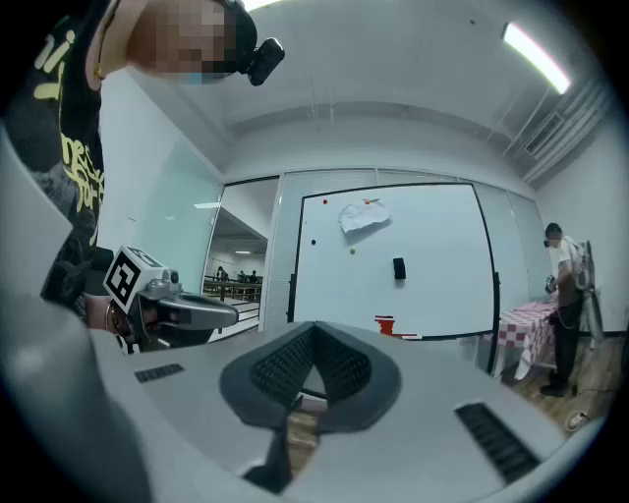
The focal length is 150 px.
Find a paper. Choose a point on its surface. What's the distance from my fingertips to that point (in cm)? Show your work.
Where the fingertips would meet: pixel (304, 319), depth ≈ 10.7 cm
Paper: pixel (359, 215), depth ≈ 87.6 cm
Forward = object depth - fingertip depth = 87.6 - 10.7 = 76.9 cm
Right of the fingertips ≈ 28.9 cm
Down from the fingertips ≈ -26.2 cm
Straight-line distance = √(forward² + right² + down²) = √(76.9² + 28.9² + (-26.2)²) = 86.2 cm
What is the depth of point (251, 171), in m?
1.916
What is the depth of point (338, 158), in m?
1.774
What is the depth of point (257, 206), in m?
2.365
